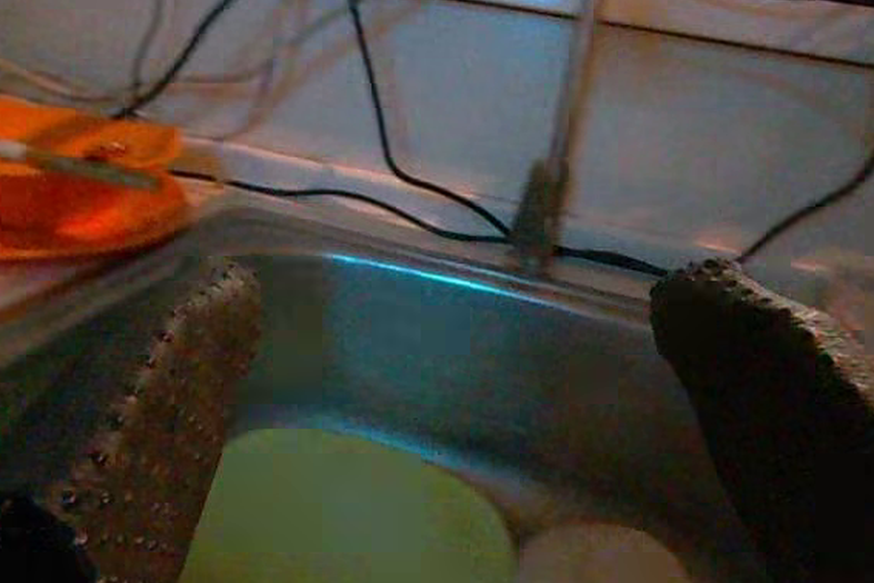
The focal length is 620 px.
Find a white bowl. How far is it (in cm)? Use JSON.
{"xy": [606, 569], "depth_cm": 38.3}
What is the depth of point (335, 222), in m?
0.520
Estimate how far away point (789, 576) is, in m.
0.071
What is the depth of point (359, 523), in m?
0.414
